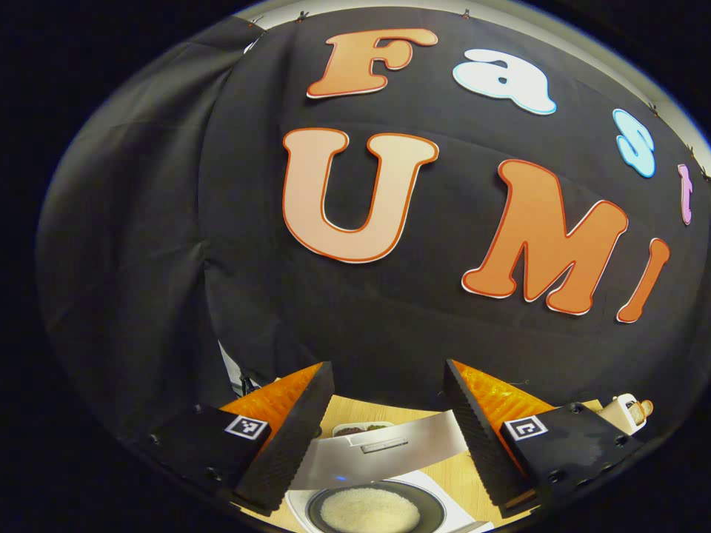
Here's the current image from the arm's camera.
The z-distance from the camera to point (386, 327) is 21.0 inches.
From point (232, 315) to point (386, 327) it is 20.3 inches.
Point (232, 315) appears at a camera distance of 27.8 inches.
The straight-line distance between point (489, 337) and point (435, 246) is 11.2 inches.
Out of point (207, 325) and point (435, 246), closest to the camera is point (435, 246).
